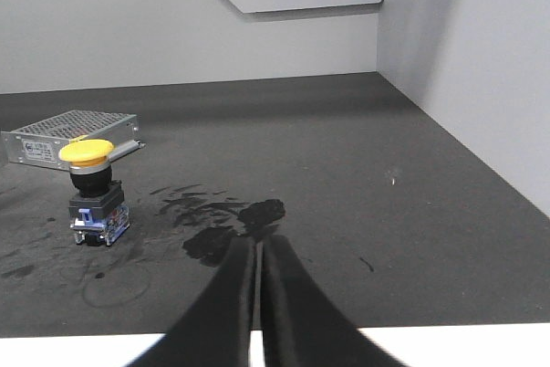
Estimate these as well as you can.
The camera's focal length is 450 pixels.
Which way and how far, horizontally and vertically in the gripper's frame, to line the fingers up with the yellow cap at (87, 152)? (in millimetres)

left by 121 mm; down by 45 mm

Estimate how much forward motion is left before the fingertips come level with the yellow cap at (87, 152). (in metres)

0.210 m

